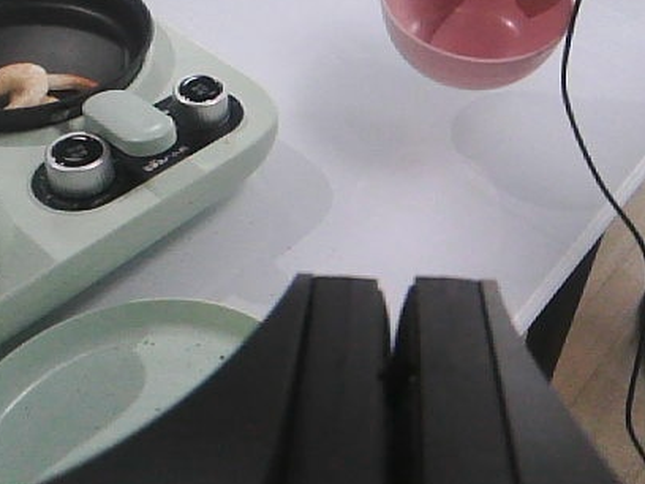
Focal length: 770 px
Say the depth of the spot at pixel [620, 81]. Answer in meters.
0.645 m, roughly.
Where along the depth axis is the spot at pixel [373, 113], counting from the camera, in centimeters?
Looks like 59.2 cm.
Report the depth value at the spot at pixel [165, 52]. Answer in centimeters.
Approximately 52.8 cm.
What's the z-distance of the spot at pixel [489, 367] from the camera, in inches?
The depth is 3.5 in.
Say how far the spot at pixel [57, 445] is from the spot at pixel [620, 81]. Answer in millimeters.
511 mm
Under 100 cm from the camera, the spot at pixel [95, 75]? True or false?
True.
